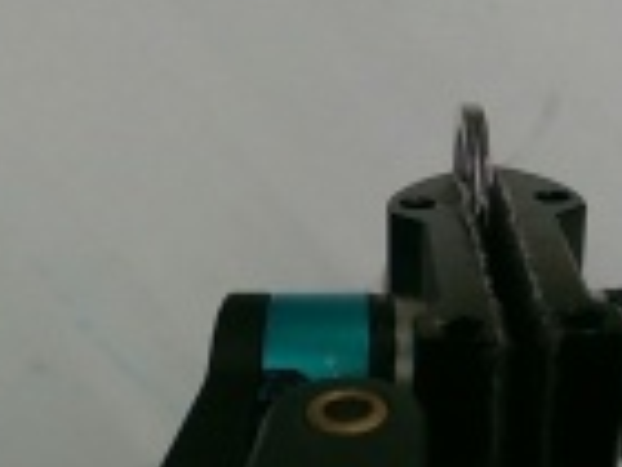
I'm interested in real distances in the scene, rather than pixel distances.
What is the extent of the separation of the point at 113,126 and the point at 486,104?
73 mm

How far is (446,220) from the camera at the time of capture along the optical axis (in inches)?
3.86

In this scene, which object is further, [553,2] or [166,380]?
[553,2]

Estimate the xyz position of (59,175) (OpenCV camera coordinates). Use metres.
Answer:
(-0.048, -0.011, 0.188)

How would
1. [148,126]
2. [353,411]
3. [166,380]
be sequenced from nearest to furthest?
[353,411] → [166,380] → [148,126]

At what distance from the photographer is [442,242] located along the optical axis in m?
0.093

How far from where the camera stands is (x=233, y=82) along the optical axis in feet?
0.635

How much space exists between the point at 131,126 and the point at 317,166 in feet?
0.125

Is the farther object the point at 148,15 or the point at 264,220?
the point at 148,15

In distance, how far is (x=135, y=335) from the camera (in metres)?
0.172

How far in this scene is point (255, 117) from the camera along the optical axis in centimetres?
18.9

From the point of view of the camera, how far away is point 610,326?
0.076 meters

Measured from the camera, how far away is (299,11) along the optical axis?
0.655 ft

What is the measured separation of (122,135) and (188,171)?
0.016m

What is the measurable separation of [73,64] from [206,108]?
0.031 metres

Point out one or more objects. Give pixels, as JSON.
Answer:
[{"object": "small key ring", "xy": [468, 157]}]

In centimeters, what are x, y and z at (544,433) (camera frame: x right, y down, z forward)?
(1.9, 1.6, 7.8)

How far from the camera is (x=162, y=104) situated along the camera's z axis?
0.193 metres
